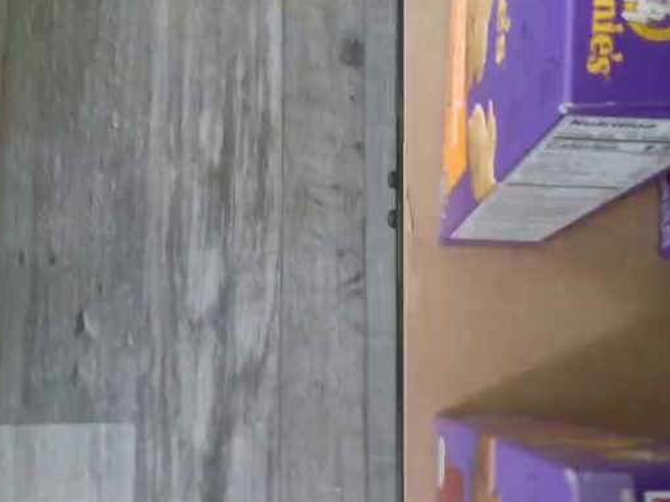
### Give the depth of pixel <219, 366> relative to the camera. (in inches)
16.9 inches.

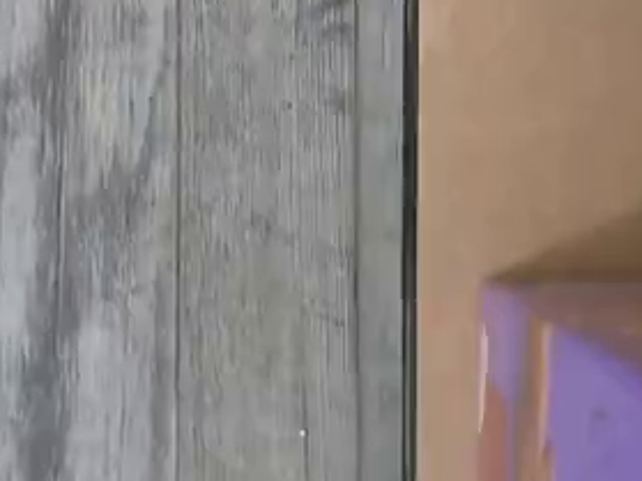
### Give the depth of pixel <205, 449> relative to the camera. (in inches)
14.6 inches.

